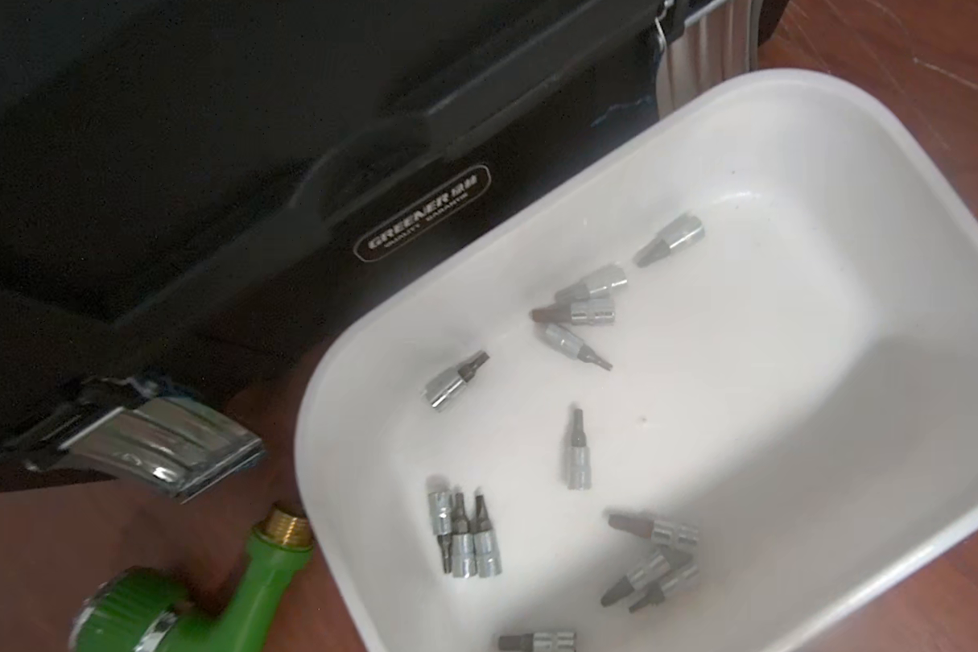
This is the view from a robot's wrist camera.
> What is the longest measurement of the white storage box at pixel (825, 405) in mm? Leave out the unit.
254
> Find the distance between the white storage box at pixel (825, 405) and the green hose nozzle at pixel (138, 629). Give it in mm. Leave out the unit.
311
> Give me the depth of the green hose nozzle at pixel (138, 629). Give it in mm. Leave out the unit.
232
